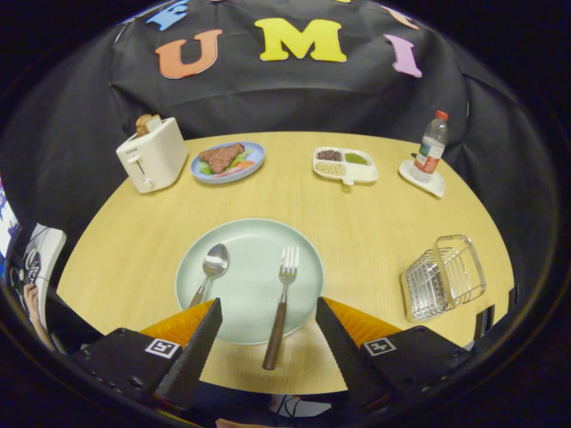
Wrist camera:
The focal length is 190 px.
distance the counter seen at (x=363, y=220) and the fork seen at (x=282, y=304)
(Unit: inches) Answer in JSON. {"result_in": 8.9}
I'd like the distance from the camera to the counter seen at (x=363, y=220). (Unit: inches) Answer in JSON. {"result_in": 13.2}
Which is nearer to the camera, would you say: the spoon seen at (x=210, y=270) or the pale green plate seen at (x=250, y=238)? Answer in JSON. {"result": "spoon"}
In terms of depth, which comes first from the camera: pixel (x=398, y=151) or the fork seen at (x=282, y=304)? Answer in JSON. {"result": "fork seen at (x=282, y=304)"}
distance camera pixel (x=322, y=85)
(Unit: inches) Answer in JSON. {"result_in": 23.0}
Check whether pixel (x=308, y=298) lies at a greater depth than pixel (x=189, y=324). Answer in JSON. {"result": true}
